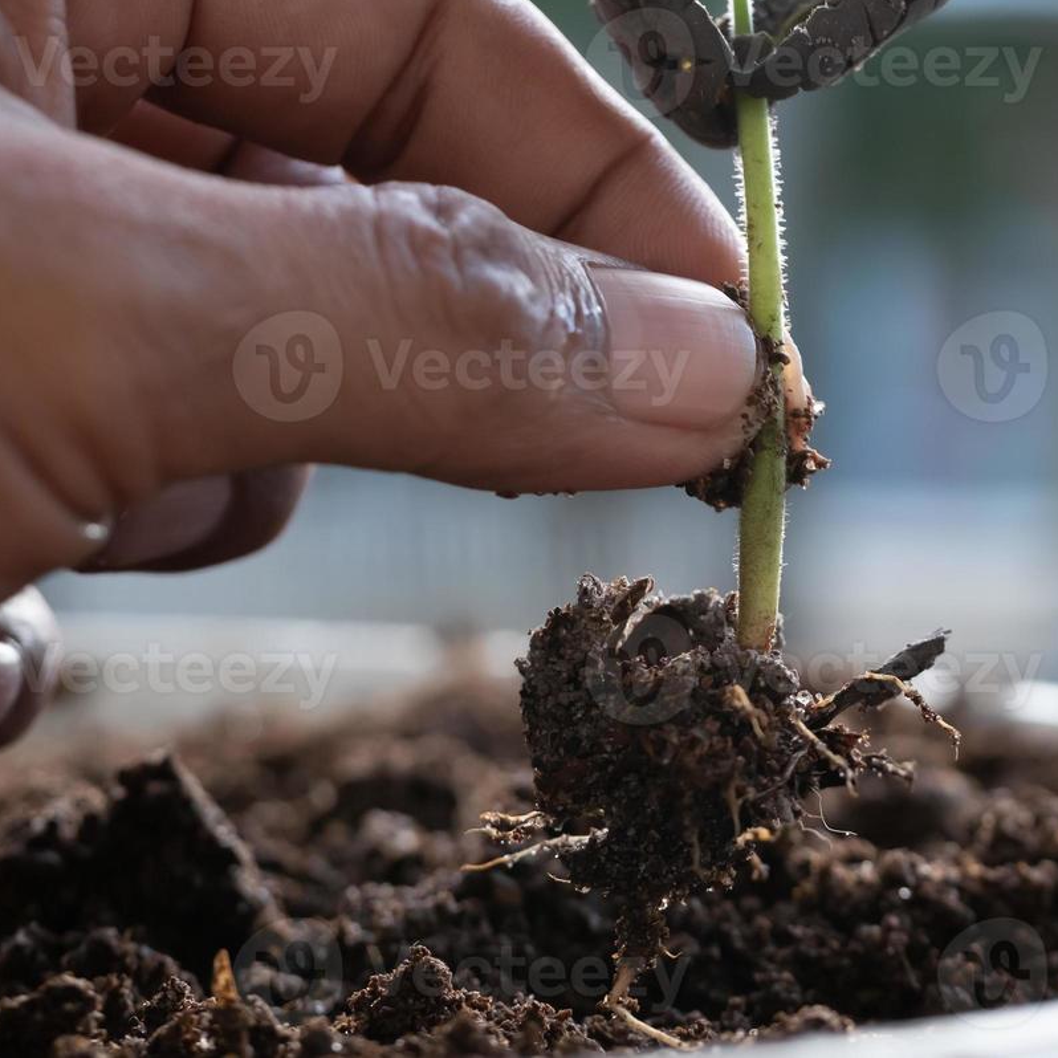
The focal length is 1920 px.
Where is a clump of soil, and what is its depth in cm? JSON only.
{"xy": [678, 747], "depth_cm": 16.8}
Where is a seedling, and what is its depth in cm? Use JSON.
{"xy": [711, 667], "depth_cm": 17.3}
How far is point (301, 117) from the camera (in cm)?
22.3
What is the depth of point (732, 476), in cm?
18.5
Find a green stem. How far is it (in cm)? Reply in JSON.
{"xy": [756, 227], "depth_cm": 18.5}
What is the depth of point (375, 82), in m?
0.22
